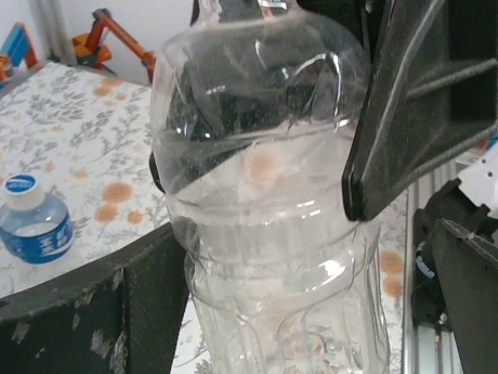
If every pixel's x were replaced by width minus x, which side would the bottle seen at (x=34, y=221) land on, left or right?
right
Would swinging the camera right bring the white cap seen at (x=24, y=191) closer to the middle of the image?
no
